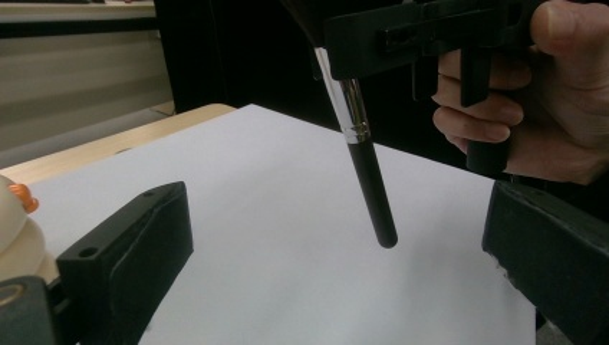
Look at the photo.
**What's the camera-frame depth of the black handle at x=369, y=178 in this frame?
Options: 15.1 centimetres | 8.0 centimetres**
15.1 centimetres

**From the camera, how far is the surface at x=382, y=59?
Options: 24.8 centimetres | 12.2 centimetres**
12.2 centimetres

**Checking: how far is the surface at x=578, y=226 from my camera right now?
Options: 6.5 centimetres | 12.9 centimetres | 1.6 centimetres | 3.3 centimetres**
6.5 centimetres

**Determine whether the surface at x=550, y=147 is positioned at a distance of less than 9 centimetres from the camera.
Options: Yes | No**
No

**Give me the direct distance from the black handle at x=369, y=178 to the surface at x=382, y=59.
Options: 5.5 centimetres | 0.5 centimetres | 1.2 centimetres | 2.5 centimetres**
5.5 centimetres

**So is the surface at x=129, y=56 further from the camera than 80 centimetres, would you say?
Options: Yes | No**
Yes

